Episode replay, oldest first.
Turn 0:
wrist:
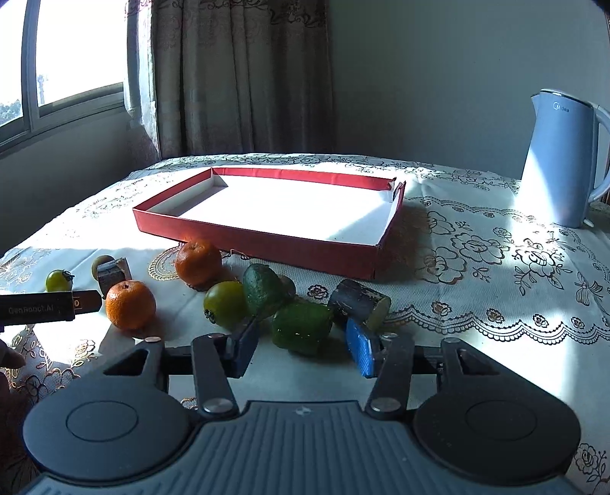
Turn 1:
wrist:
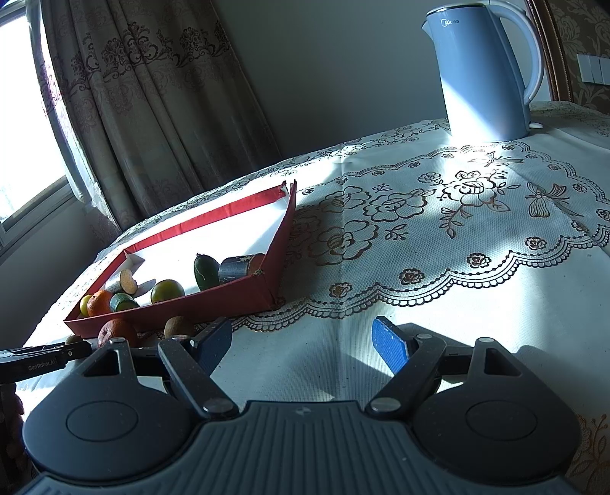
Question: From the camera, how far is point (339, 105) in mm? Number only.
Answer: 1121

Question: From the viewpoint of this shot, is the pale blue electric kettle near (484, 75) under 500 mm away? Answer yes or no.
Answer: yes

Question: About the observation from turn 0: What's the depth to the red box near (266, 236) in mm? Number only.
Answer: 260

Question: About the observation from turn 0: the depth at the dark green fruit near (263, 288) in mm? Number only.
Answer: 186

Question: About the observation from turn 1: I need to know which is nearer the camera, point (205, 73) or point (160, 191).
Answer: point (160, 191)

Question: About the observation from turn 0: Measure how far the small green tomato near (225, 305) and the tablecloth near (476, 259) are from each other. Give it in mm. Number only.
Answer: 255

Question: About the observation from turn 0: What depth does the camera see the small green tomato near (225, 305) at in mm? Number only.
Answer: 193

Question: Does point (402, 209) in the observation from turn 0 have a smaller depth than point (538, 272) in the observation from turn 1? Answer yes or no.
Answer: no

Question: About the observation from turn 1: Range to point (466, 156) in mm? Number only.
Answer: 328

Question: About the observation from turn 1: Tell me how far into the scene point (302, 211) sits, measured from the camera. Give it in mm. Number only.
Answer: 354

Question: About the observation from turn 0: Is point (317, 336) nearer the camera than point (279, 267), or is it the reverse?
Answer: point (317, 336)

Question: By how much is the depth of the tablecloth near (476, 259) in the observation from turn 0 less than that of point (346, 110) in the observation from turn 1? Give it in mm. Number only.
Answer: 859

